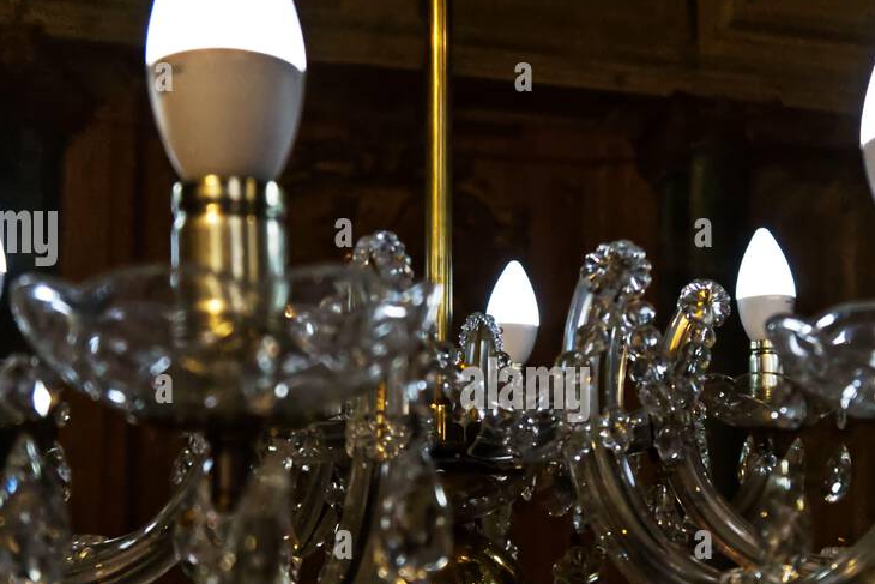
viewer distance to the teardrop crystal near column 31, row 528: 0.408 m
the scalloped glass cup near column 219, row 339 estimated length: 0.089 m
